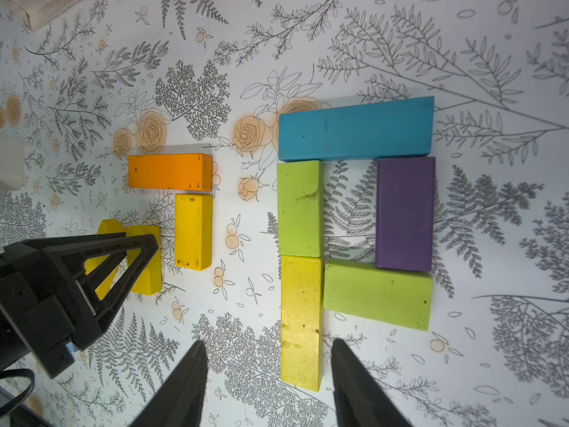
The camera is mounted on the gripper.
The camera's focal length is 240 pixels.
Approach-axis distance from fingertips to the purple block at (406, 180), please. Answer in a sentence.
For the fingertips to be even with the purple block at (406, 180), the arm must advance 6.8 centimeters.
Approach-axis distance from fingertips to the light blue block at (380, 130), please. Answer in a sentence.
For the fingertips to be even with the light blue block at (380, 130), the arm must advance 8.4 centimeters.
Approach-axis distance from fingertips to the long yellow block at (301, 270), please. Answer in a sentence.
For the fingertips to be even with the long yellow block at (301, 270), the arm must advance 7.0 centimeters.
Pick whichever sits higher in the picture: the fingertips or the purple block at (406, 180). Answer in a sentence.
The purple block at (406, 180) is higher in the picture.
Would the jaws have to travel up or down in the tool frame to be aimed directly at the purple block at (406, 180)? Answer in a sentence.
For pointing at the purple block at (406, 180), the required vertical shift in gripper coordinates is up.
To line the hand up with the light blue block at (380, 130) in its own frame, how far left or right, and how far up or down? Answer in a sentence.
To center the light blue block at (380, 130) on the tool axis, the gripper moves 6.6 centimeters right and 6.7 centimeters up.
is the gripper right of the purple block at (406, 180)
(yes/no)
no
